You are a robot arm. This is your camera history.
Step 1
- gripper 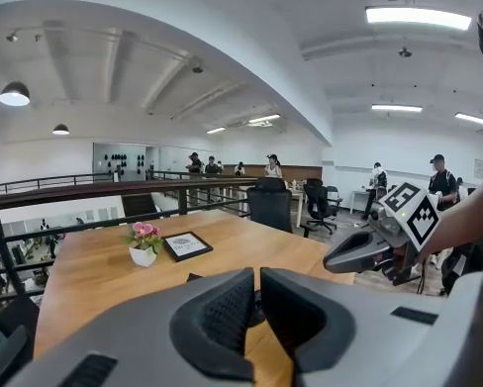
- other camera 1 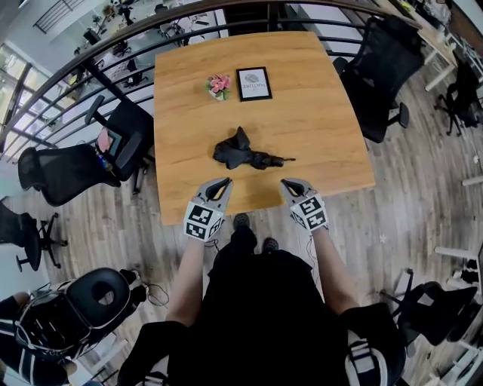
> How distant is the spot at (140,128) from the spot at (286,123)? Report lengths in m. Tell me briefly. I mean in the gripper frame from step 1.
Somewhere around 5.43 meters.
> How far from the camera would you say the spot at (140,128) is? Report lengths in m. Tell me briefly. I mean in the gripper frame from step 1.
4.86 meters, roughly.
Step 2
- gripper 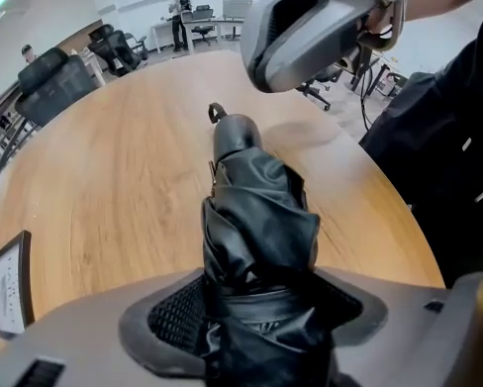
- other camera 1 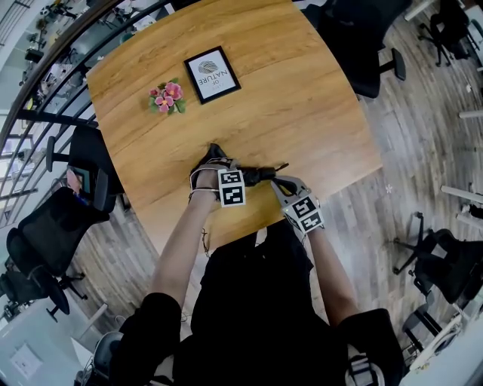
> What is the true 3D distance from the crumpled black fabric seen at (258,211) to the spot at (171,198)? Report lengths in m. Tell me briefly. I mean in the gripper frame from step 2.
About 0.09 meters.
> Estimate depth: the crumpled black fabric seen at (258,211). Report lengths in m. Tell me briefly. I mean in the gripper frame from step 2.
Around 0.08 meters.
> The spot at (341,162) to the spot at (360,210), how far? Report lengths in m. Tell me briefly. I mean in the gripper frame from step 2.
Around 0.06 meters.
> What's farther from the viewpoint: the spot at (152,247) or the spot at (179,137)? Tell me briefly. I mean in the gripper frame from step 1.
The spot at (179,137), I'd say.
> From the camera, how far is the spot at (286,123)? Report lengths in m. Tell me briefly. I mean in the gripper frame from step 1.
I'd estimate 4.95 meters.
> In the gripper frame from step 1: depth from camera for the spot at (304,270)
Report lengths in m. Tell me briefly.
I'd say 0.44 meters.
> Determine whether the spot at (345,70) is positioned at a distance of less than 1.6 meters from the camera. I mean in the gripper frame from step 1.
No
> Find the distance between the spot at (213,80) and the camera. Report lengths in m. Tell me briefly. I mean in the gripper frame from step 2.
Its depth is about 0.25 meters.
